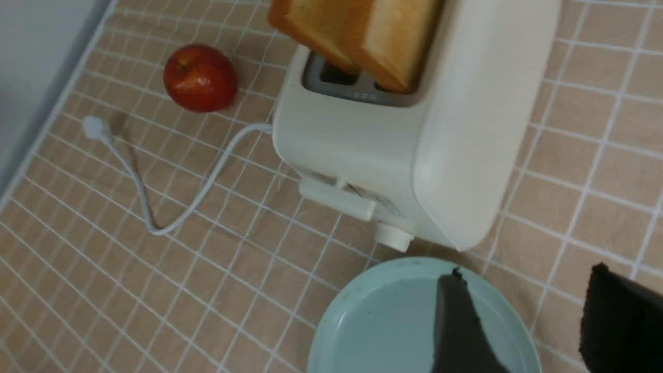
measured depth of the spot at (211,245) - 53.0 cm
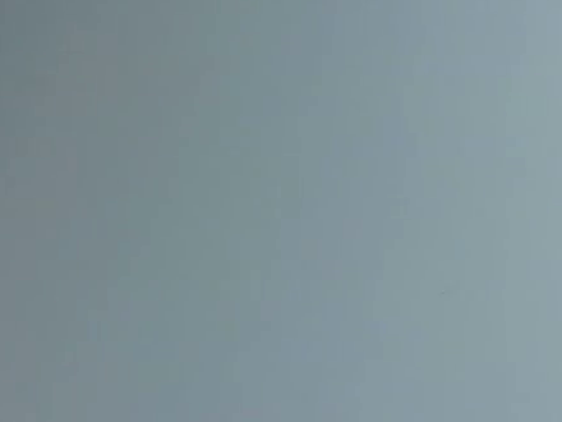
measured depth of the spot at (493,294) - 50.8 cm
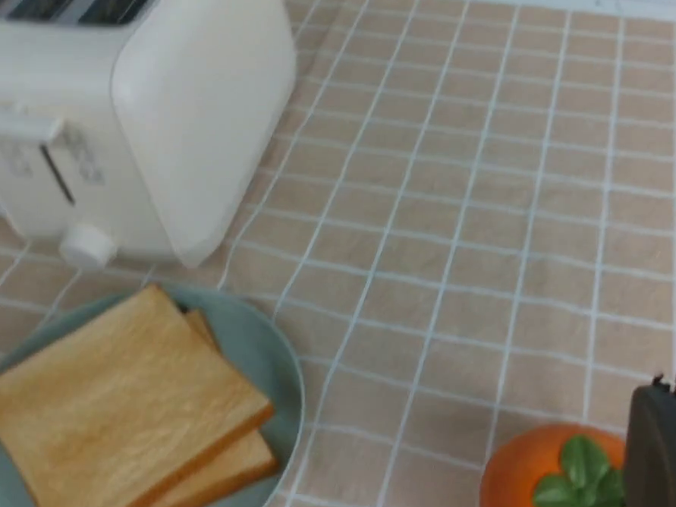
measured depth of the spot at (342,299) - 44.7 cm
